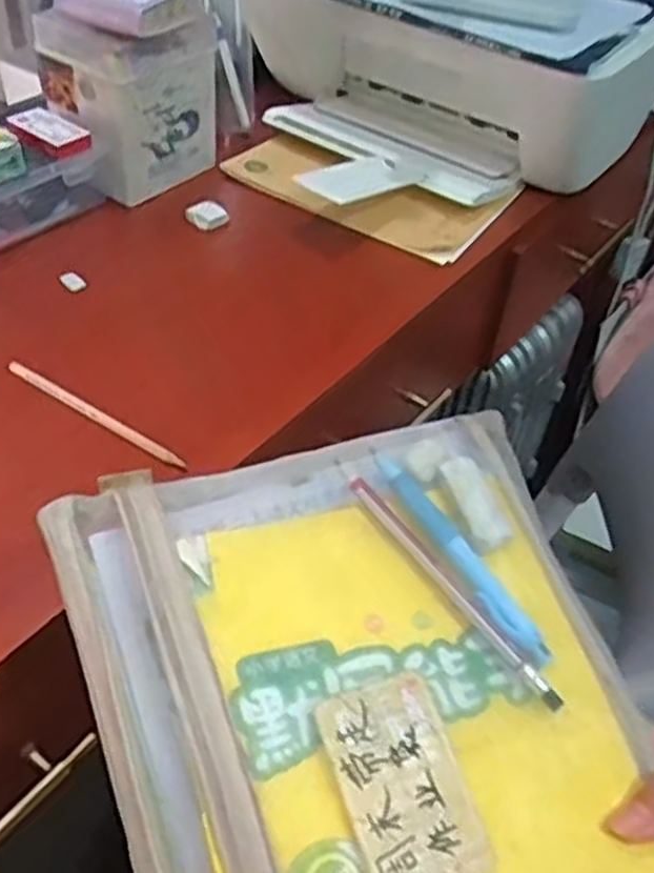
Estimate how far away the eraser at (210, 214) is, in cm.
77.4
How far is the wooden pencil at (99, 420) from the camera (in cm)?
57.7
